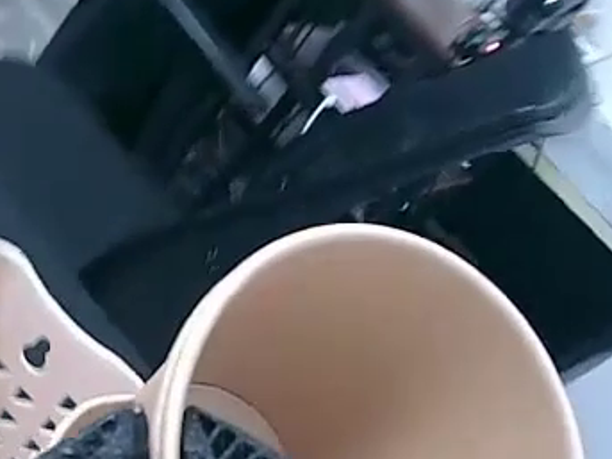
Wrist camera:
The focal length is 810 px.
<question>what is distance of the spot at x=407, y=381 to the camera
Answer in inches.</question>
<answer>7.1 in</answer>
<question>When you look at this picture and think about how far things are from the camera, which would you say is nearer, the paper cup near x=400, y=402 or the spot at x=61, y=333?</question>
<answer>the paper cup near x=400, y=402</answer>
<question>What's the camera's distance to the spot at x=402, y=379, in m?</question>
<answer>0.181 m</answer>
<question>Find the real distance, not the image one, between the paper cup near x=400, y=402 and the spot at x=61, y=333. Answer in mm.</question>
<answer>128 mm</answer>
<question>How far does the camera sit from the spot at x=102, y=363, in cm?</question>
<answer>26.0 cm</answer>
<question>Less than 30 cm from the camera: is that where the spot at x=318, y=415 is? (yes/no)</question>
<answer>yes</answer>
